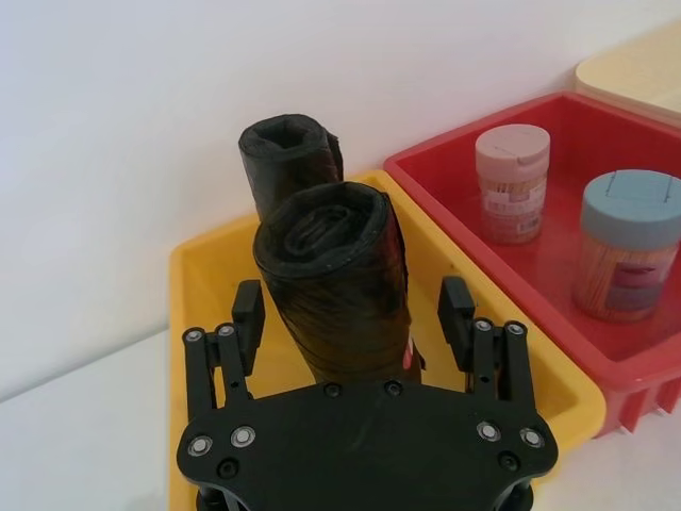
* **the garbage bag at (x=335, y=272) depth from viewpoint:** 12 centimetres
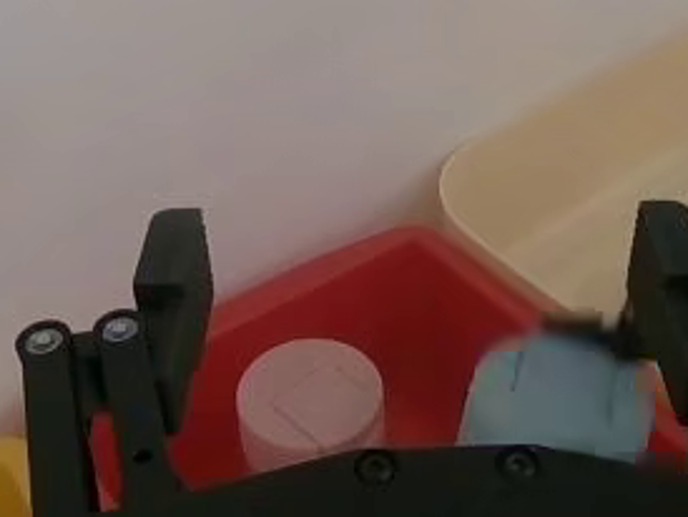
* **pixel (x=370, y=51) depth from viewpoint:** 41 centimetres
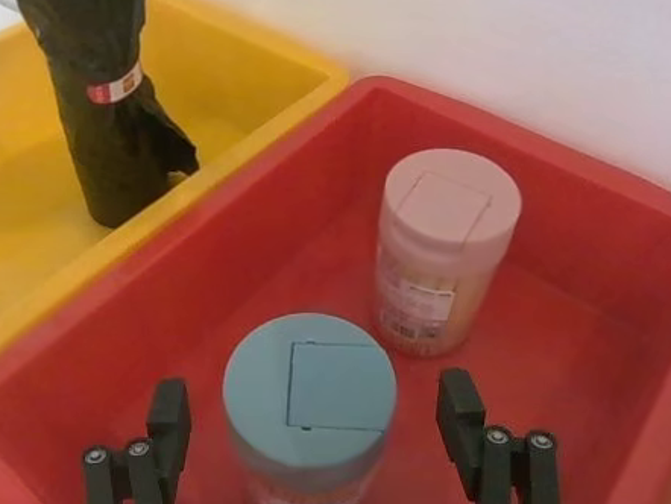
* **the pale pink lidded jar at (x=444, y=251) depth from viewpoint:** 21 centimetres
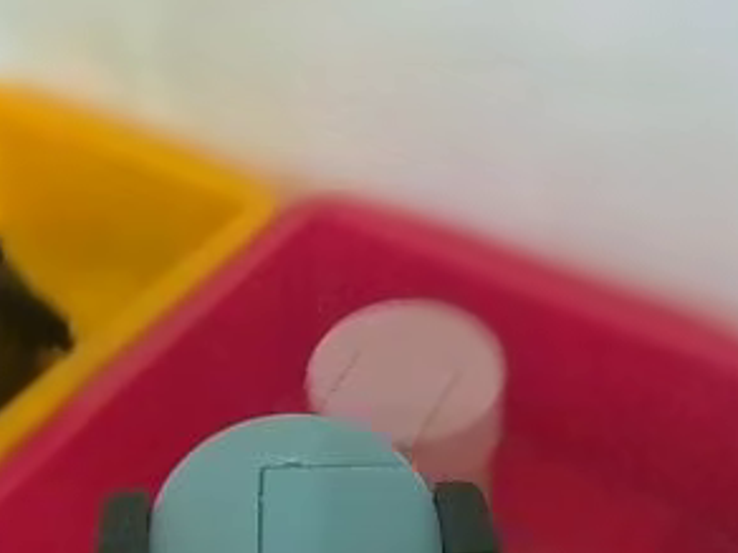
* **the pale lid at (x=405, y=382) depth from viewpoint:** 25 centimetres
